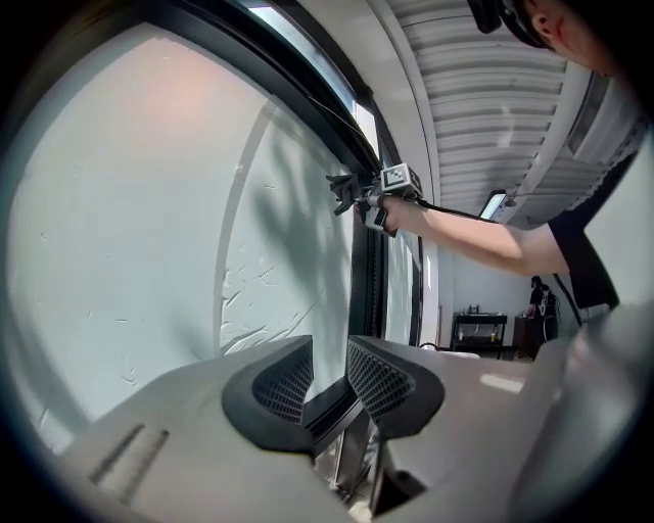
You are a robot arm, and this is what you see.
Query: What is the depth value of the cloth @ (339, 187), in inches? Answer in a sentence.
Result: The depth is 16.1 inches.
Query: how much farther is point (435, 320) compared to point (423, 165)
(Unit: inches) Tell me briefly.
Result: Around 35.6 inches deeper.
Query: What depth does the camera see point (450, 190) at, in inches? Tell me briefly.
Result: Depth: 71.7 inches.
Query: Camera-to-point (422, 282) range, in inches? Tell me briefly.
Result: Roughly 90.3 inches.
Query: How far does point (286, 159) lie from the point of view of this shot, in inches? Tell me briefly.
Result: 11.7 inches from the camera.
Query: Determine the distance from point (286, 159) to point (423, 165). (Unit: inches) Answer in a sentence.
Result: They're about 67.3 inches apart.
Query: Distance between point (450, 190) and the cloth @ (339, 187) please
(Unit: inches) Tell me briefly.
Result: Just about 94.8 inches.
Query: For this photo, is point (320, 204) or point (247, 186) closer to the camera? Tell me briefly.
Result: point (247, 186)
